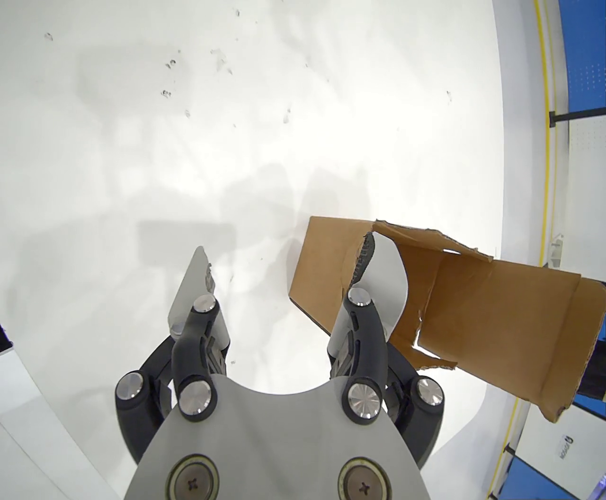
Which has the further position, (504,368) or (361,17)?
(361,17)

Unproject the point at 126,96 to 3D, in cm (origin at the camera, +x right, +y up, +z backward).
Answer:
(-10.8, 10.0, -15.1)

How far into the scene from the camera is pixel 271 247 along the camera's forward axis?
20.7 centimetres

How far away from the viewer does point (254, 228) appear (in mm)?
199

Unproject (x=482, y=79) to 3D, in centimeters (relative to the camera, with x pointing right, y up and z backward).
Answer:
(26.8, 22.5, -28.2)

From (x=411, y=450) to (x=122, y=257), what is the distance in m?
0.192

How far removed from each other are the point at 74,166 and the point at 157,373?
15.2 cm

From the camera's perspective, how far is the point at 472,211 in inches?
12.44

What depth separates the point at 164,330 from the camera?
0.184 metres

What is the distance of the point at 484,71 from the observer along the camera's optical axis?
28.1 cm

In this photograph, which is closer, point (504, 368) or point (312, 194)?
point (504, 368)

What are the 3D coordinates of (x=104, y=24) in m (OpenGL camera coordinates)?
(-0.119, 0.145, -0.138)

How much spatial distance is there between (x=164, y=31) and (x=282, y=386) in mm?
316

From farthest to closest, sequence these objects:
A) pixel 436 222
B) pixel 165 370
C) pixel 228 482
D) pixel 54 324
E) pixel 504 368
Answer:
pixel 436 222, pixel 54 324, pixel 504 368, pixel 165 370, pixel 228 482

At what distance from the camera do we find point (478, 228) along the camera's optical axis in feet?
1.079

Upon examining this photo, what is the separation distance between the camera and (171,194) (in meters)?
0.171

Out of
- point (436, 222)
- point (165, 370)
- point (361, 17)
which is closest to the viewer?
point (165, 370)

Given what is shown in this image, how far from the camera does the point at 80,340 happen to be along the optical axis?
16.3 cm

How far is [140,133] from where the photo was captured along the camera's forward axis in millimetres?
158

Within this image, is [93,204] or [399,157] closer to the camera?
[93,204]

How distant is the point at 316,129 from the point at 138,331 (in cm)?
22.3

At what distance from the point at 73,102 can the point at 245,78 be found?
0.381 feet

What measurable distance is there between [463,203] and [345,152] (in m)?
0.211
